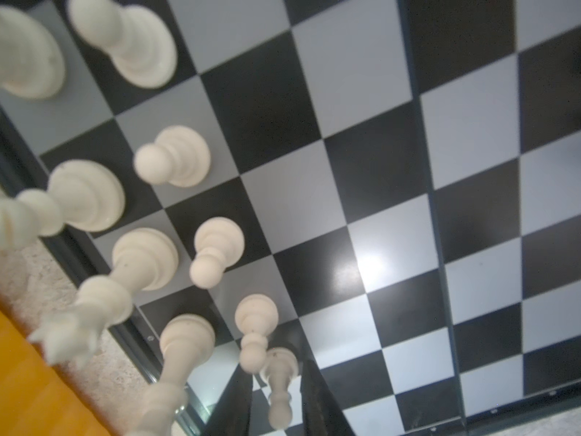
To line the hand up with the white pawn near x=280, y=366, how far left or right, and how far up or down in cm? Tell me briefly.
0.3 cm to the right and 0.1 cm up should do it.
